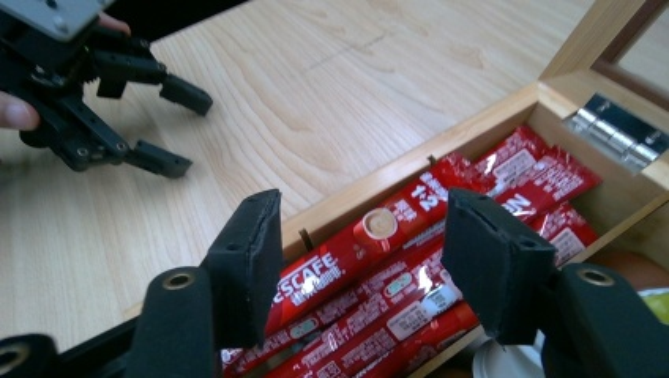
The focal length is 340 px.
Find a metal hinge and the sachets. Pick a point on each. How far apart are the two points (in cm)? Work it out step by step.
Metal hinge: pixel (620, 142), depth ≈ 15.7 cm
Sachets: pixel (358, 260), depth ≈ 14.3 cm
Gap in the image plane ≈ 13.2 cm
Depth gap = 15.7 - 14.3 = 1.4 cm
Straight-line distance = sqrt(gap in the image plane^2 + depth gap^2) = sqrt(13.2^2 + 1.4^2) = 13.3 cm
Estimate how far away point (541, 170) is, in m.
0.168
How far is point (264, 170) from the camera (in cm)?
26.3
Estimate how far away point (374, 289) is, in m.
0.148
